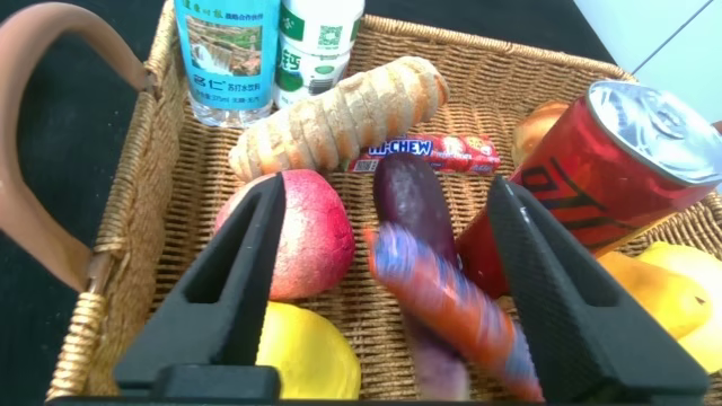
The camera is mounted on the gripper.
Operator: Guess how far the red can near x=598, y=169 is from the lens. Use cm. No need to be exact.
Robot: 14 centimetres.
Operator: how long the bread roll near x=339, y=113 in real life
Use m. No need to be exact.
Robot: 0.14 metres.
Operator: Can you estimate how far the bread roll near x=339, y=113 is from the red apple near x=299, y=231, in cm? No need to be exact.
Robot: 8 centimetres.
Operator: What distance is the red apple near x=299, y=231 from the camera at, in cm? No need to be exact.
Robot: 17 centimetres.
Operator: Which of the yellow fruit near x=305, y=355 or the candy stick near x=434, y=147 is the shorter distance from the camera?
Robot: The yellow fruit.
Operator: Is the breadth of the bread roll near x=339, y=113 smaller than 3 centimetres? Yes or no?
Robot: No.
